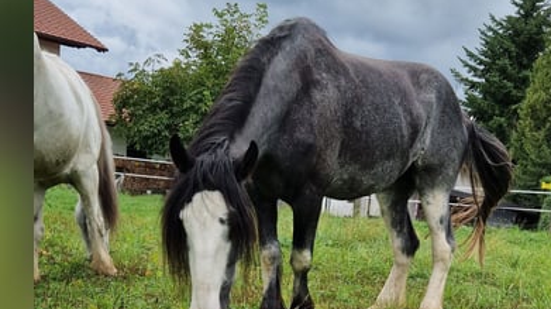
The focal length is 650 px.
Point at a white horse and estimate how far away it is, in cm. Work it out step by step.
Location: (71, 155)
Endpoints: (34, 34), (96, 271)
Size in the image = sqrt((96 - 34)^2 + (271 - 34)^2) = 245 px
Real size: about 158.6 cm
Depth = focal length * real size / size in the image = 650 * 158.6 / 245 = 420.8 cm
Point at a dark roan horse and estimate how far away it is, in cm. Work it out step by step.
Location: (314, 157)
Endpoints: (162, 227), (472, 123)
Size in the image = sqrt((472 - 162)^2 + (227 - 123)^2) = 327 px
Real size: about 177.8 cm
Depth = focal length * real size / size in the image = 650 * 177.8 / 327 = 353.4 cm
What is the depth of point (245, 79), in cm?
333.9
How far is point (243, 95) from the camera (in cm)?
328.4
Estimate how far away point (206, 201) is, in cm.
287.2
